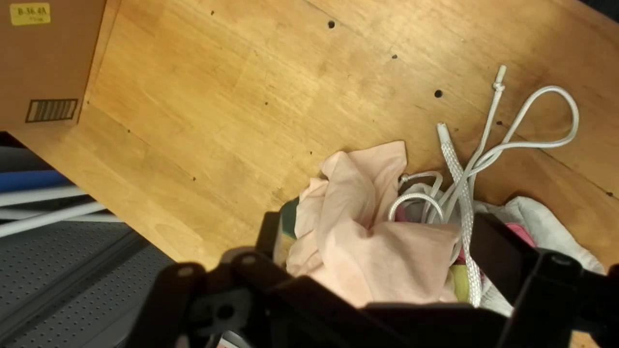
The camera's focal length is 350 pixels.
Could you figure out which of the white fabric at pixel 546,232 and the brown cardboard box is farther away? brown cardboard box
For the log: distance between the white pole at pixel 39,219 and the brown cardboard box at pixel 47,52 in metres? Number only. 0.734
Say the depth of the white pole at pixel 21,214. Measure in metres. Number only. 1.032
